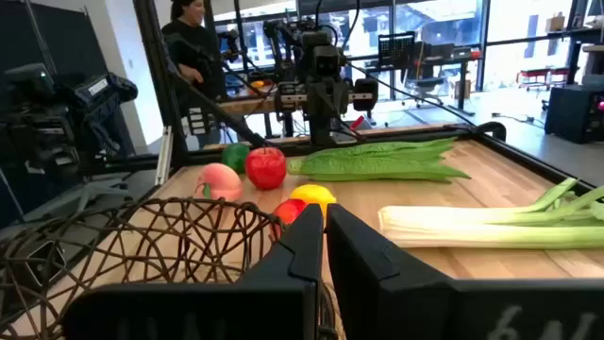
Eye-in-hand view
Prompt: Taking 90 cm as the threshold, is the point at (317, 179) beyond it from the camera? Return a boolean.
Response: False

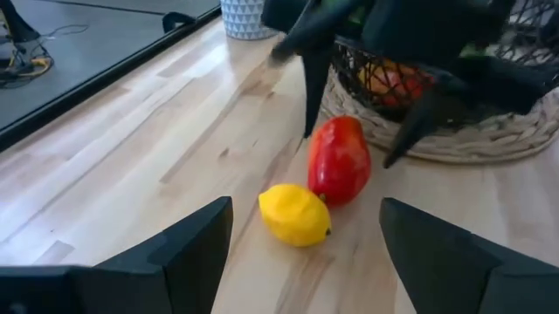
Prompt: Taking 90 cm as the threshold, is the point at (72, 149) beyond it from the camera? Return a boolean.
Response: False

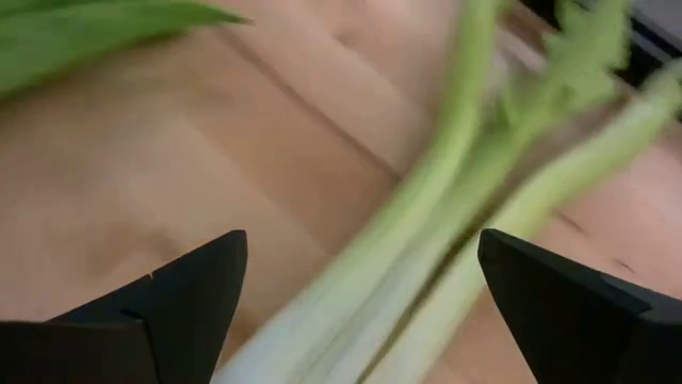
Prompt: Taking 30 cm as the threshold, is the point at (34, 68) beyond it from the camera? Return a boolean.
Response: False

